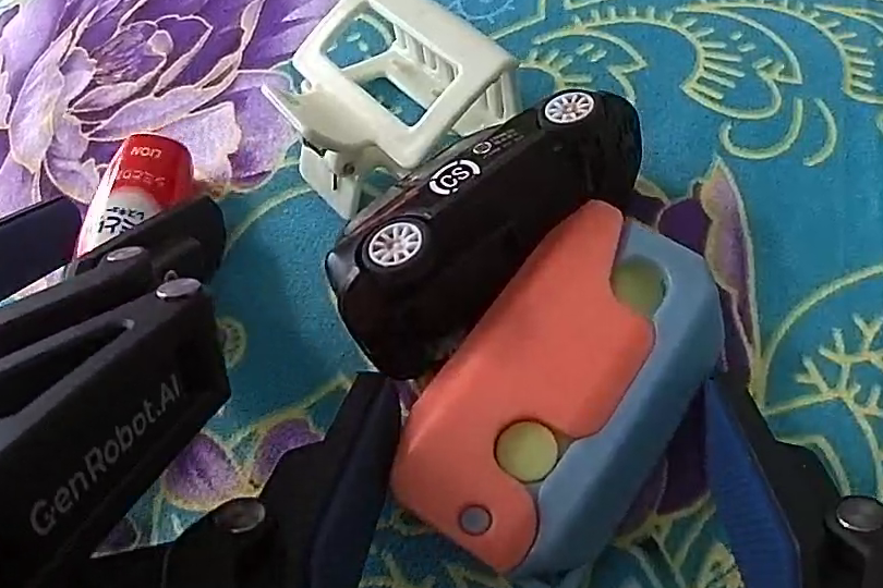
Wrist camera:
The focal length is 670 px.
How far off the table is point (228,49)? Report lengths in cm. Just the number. 0.0
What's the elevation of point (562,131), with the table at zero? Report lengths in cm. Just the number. 2.7
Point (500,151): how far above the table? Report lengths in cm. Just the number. 2.7
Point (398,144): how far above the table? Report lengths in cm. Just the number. 1.9
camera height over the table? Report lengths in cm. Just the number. 12.6
